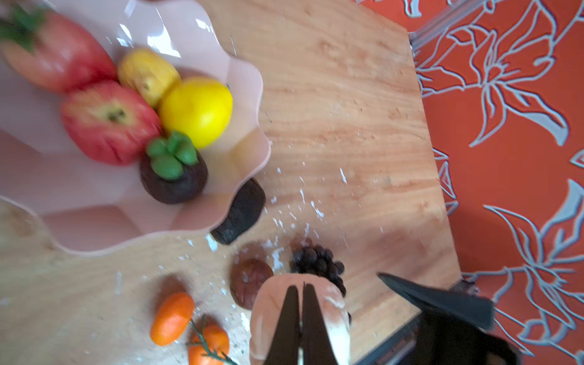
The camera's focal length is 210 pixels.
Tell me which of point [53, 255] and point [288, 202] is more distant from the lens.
Point [288, 202].
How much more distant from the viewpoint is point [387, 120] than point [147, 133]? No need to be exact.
314 mm.
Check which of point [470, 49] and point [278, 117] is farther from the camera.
Point [470, 49].
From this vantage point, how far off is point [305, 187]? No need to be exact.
362 mm.
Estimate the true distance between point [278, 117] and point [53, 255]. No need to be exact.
299 mm.
